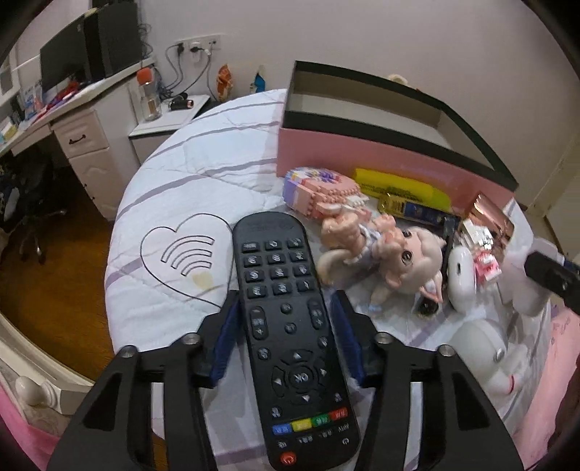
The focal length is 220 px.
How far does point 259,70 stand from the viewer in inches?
30.63

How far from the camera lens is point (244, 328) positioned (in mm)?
101

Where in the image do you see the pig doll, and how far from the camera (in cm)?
(395, 253), 10.7 cm

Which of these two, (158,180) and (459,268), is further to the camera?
(158,180)

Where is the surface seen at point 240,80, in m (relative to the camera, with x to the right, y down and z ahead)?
(-0.227, -0.803, 0.920)

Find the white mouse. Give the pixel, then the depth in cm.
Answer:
(461, 273), 11.1 cm

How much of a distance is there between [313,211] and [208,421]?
0.440 ft

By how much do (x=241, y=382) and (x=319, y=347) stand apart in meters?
0.04

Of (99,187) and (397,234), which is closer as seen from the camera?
(397,234)

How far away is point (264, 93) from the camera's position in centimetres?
30.5

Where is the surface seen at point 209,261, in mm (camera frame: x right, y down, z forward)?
(-46, 15, 132)

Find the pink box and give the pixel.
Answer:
(380,159)

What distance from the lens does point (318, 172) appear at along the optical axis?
0.15 meters

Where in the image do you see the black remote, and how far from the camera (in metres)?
(290,326), 0.099 metres

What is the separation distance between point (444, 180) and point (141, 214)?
0.25 metres

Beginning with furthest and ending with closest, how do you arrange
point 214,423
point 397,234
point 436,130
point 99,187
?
point 99,187 > point 436,130 > point 397,234 > point 214,423

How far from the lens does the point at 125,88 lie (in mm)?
608

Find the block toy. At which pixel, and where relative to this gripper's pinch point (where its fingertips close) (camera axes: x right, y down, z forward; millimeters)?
(318, 190), offset (21, -63, -1)

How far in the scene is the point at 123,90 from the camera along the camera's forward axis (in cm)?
59.9

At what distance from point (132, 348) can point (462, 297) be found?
17.8cm

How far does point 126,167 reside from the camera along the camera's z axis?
783mm

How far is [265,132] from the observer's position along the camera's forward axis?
0.23 meters
